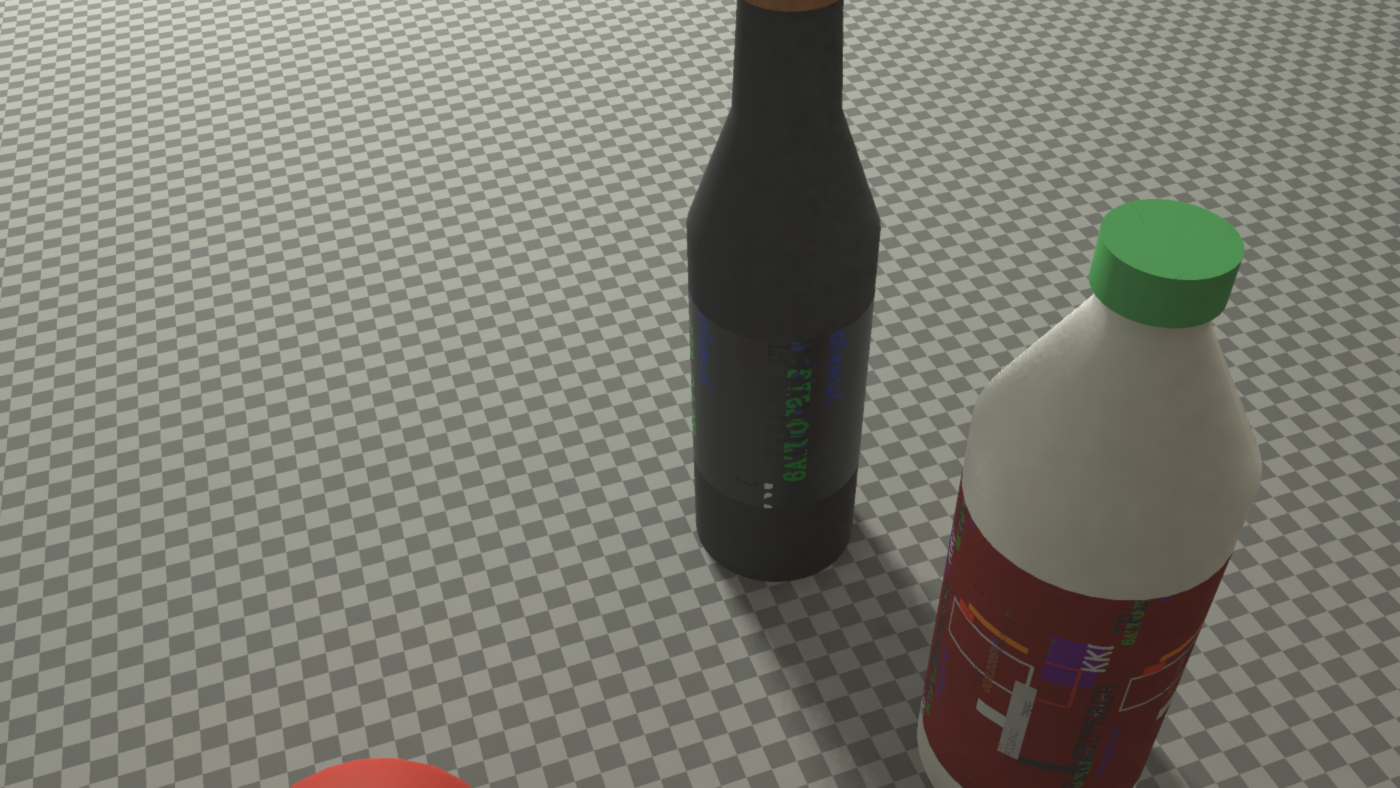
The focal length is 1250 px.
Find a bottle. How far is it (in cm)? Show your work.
Location: (1093, 519)
Edge pixels: (961, 477), (1242, 527)
Span in the image = sqrt((1242 - 961)**2 + (527 - 477)**2) = 285 px
Actual span ~ 6.6 cm
Distance = focal length * actual span / span in the image = 1250 * 6.6 / 285 = 28.9 cm
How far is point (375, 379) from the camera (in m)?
0.54
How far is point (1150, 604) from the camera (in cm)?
30.1
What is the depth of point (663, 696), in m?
0.42
